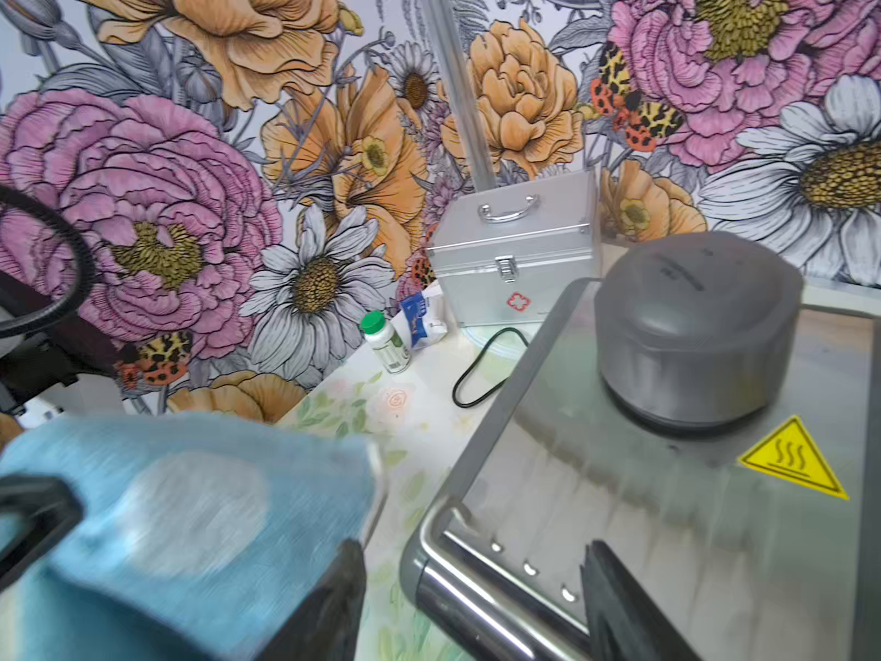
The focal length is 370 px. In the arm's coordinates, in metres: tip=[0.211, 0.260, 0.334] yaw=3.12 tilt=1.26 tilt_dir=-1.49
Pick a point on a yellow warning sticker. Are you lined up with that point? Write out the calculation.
Yellow warning sticker: at (787, 455)
Spot straight below the gripper: (525, 609)
Gap right in the image: about 0.107 m
Gap up in the image: about 0.043 m
Image right, in the arm's axes = (cos(yaw), sin(yaw)) = (cos(3.12), sin(3.12)) = (-1.000, 0.022)
Image up, in the arm's axes = (-sin(yaw), cos(yaw)) = (-0.022, -1.000)
Move = gap right * image right + gap up * image up = 0.107 * (-1.000, 0.022) + 0.043 * (-0.022, -1.000) = (-0.108, -0.041) m
Goal = tip + move = (0.211, 0.260) + (-0.108, -0.041) = (0.103, 0.219) m
Distance to move = sqrt((-0.108)^2 + (-0.041)^2) = 0.116 m
Lined up (within 0.02 m)? 0.116 >= 0.02, so no
